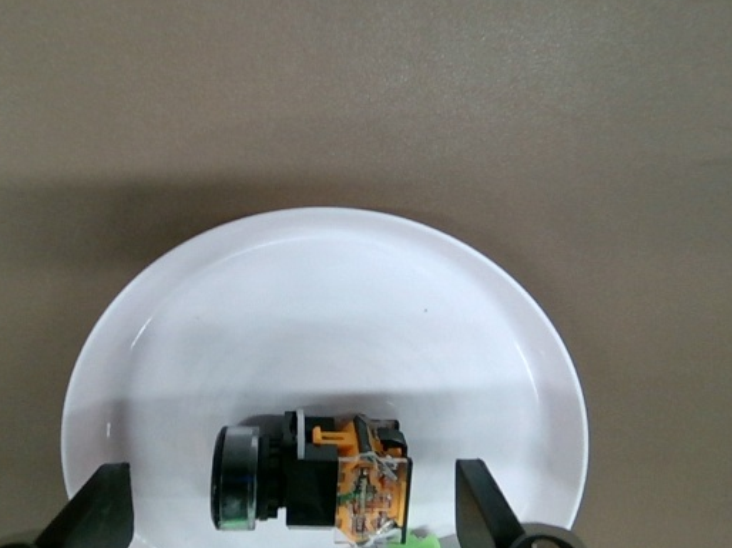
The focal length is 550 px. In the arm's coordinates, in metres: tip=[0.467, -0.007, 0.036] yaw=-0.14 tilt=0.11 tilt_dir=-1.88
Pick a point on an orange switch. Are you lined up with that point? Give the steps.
Orange switch: at (314, 474)
Where the gripper would land: (296, 437)
Gap right in the image ≈ 0.006 m
Gap up in the image ≈ -0.009 m
Image right, in the arm's axes = (cos(yaw), sin(yaw)) = (cos(-0.14), sin(-0.14)) = (0.990, -0.140)
Image up, in the arm's axes = (-sin(yaw), cos(yaw)) = (0.140, 0.990)
Move = gap right × image right + gap up × image up = 0.006 × (0.990, -0.140) + (-0.009) × (0.140, 0.990) = (0.005, -0.010) m
Goal = tip + move = (0.467, -0.007) + (0.005, -0.010) = (0.472, -0.017) m
Distance to move = √(0.005² + (-0.010)²) = 0.011 m
Lined up (within 0.02 m)? 0.011 < 0.02, so yes
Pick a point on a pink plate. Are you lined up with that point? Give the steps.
Pink plate: at (299, 298)
Where the gripper would land: (296, 437)
Gap right in the image ≈ 0.001 m
Gap up in the image ≈ 0.043 m
Image right, in the arm's axes = (cos(yaw), sin(yaw)) = (cos(-0.14), sin(-0.14)) = (0.990, -0.140)
Image up, in the arm's axes = (-sin(yaw), cos(yaw)) = (0.140, 0.990)
Move = gap right × image right + gap up × image up = 0.001 × (0.990, -0.140) + 0.043 × (0.140, 0.990) = (0.007, 0.042) m
Goal = tip + move = (0.467, -0.007) + (0.007, 0.042) = (0.474, 0.035) m
Distance to move = √(0.007² + 0.042²) = 0.043 m
Lined up (within 0.02 m)? 0.043 ≥ 0.02, so no
